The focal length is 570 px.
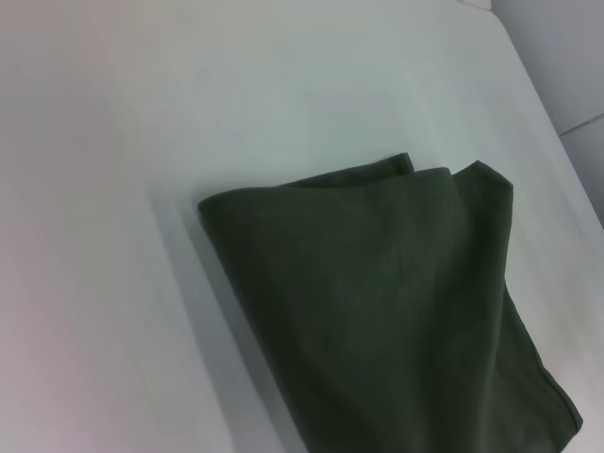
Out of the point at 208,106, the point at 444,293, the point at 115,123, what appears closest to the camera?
the point at 115,123

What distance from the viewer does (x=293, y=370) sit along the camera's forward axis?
302mm

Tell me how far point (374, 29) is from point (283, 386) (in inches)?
14.39

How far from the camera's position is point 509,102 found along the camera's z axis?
2.351 ft

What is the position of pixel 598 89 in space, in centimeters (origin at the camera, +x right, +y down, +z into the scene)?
(40.8, -19.0, 78.2)

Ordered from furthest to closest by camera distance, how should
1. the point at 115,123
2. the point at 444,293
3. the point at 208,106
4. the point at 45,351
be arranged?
the point at 444,293, the point at 208,106, the point at 115,123, the point at 45,351

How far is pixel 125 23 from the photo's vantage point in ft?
1.085

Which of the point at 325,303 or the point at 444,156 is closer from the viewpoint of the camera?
the point at 325,303

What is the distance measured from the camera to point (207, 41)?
0.374 metres

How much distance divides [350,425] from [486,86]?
1.676ft

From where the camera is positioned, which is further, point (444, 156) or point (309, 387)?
point (444, 156)

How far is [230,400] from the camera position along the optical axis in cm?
28.1

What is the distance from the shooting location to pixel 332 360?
0.306 m

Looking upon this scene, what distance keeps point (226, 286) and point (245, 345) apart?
0.108 feet

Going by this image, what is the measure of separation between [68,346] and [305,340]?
0.117m

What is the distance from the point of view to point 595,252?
72.5 cm

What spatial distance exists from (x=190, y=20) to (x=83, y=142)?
13.1 cm

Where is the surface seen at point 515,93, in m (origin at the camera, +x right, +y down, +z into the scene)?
(0.283, -0.176, 0.746)

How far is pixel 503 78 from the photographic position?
73.6cm

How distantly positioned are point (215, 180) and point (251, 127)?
57 mm

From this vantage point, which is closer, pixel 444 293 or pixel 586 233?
pixel 444 293

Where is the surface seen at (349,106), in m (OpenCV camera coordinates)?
(0.043, -0.099, 0.459)

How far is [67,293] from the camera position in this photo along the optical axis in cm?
24.8
